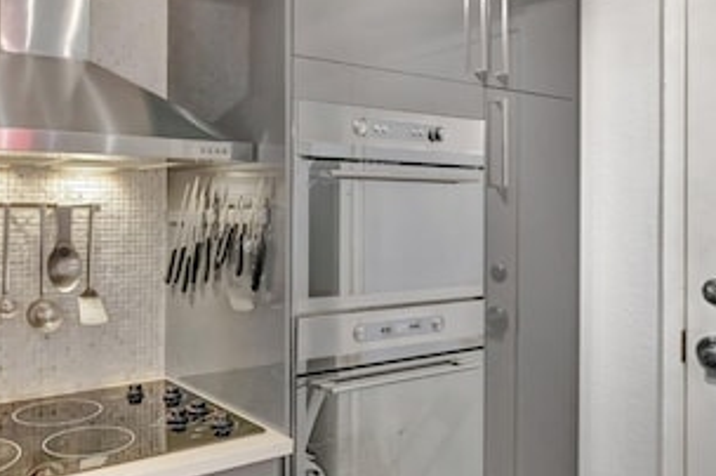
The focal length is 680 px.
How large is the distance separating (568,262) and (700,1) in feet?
2.58

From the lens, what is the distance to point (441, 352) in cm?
179

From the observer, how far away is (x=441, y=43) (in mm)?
1772

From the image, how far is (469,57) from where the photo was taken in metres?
1.84

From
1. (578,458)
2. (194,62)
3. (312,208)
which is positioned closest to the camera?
(312,208)

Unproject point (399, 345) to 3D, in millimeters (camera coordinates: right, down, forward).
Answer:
(91, 262, 1697)

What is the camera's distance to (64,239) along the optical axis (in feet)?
5.69

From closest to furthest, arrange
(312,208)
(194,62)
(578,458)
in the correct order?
(312,208)
(194,62)
(578,458)

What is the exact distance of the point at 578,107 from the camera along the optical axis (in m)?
2.16

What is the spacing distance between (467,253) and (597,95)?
0.70 m

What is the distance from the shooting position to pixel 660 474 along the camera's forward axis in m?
2.01

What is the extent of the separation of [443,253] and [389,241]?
0.19 metres

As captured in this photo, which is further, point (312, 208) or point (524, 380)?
point (524, 380)

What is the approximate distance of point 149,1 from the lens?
6.32ft

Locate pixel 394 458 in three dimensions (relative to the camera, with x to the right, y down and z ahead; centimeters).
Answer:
(8, 54, 171)

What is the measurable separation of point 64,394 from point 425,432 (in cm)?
96

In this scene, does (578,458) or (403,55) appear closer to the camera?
(403,55)

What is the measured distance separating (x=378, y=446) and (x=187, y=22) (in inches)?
49.3

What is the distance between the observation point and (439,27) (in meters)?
1.76

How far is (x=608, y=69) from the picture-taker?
6.92 feet

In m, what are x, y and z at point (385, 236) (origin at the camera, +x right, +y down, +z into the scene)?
(0.06, 0.00, 1.66)

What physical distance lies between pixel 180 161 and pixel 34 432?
708mm
